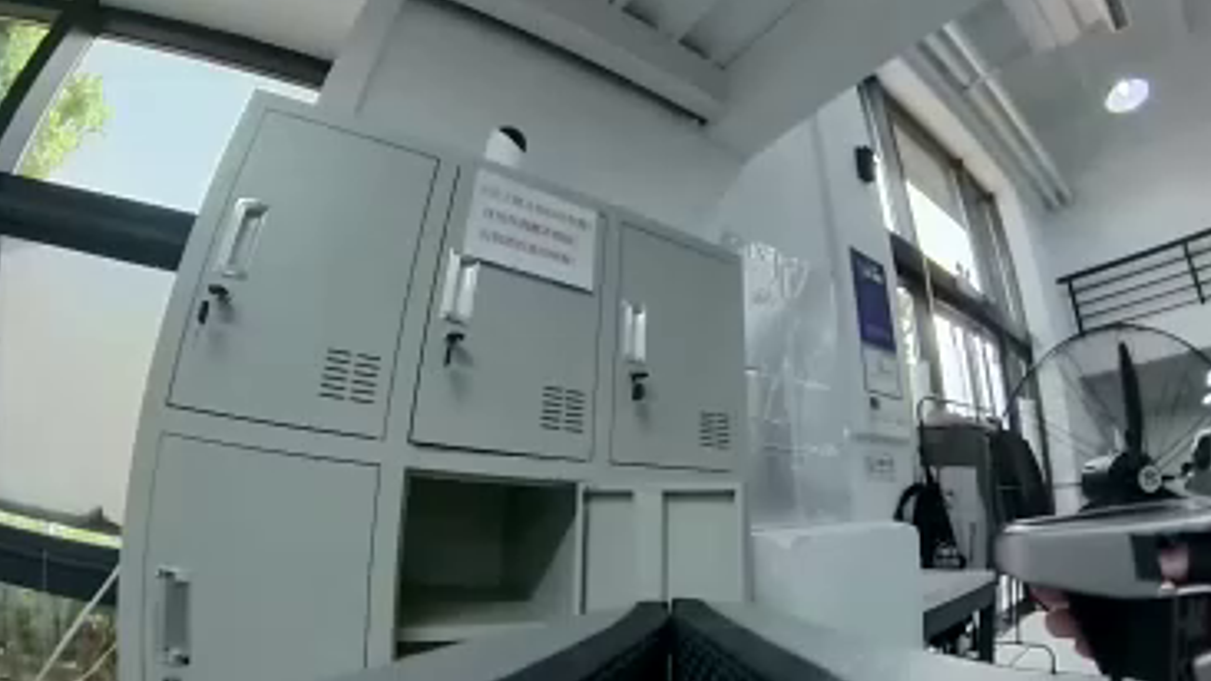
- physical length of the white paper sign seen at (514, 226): 20 centimetres
